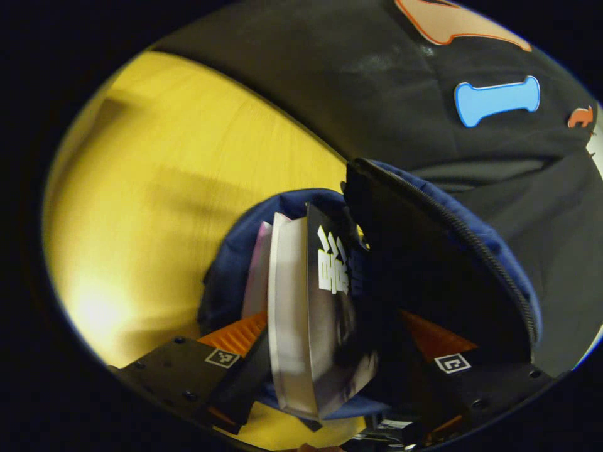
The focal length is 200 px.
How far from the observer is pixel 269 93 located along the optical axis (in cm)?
30.1

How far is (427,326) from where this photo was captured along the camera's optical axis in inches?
3.39

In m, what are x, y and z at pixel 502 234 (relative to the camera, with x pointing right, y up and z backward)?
(0.586, -0.025, -0.370)

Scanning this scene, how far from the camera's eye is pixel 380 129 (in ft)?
1.089

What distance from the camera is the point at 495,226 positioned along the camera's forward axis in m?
0.358

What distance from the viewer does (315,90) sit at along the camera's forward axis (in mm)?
279

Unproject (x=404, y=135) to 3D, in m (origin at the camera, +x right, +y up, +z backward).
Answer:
(0.194, 0.209, -0.326)

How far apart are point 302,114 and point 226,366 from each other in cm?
43.0

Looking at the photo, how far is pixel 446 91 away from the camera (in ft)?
0.658

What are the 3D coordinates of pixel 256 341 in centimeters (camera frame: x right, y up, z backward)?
(-2.7, -6.8, -8.9)

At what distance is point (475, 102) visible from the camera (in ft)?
0.660

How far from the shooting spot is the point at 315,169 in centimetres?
37.7

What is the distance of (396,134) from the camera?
0.329m
